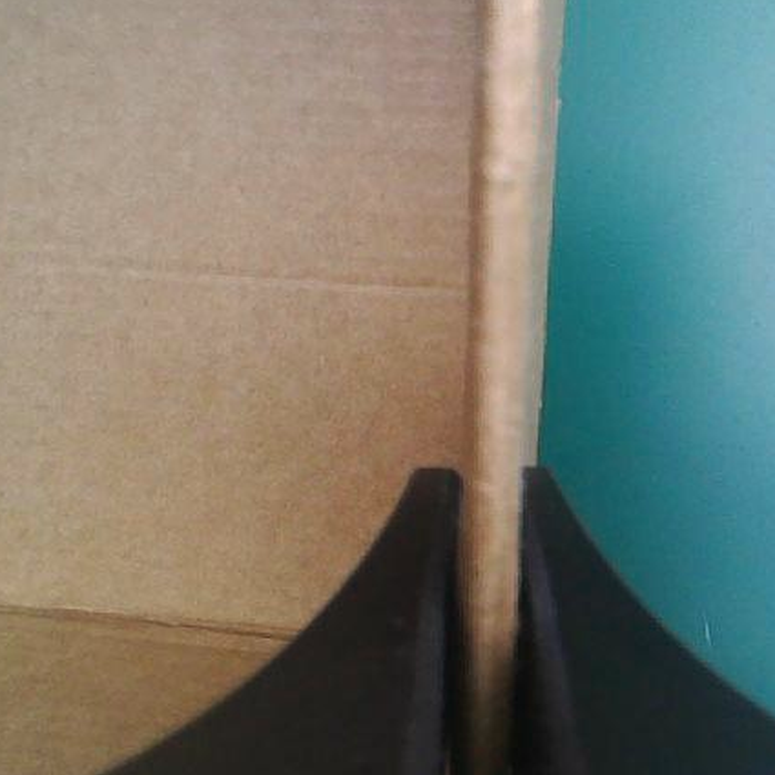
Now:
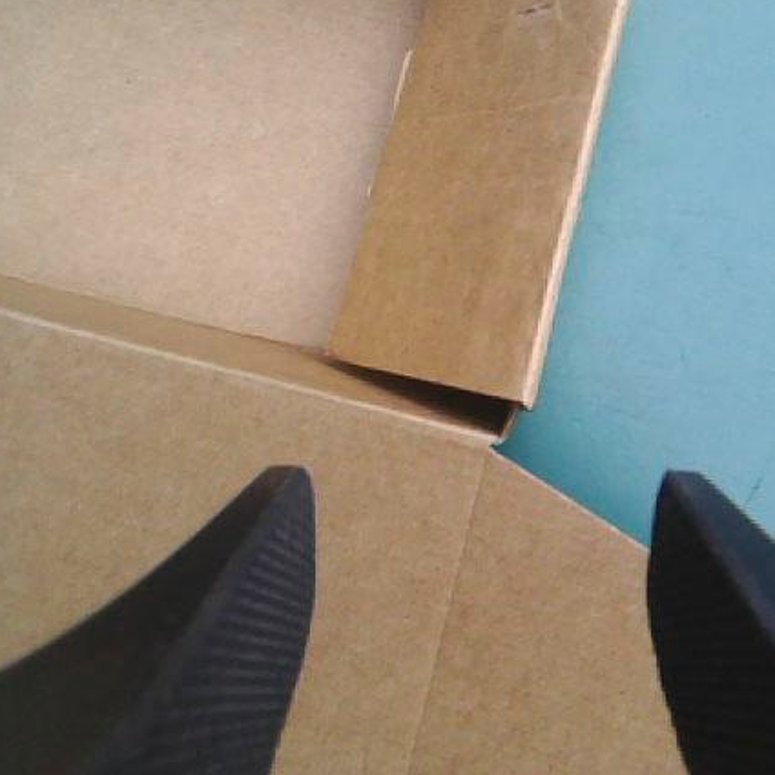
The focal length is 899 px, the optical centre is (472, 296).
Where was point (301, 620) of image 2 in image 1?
on the gripper
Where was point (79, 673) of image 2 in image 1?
on the gripper
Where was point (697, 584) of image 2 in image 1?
on the gripper
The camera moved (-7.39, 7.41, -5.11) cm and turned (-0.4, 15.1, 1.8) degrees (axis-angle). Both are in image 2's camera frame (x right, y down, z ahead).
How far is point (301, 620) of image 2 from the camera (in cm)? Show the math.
Match in image 1: it moves with the camera, so can't triangulate
Depth by eye: about 11.4 cm
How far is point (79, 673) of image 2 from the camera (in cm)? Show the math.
Match in image 1: it moves with the camera, so can't triangulate
Depth by eye: about 7.2 cm
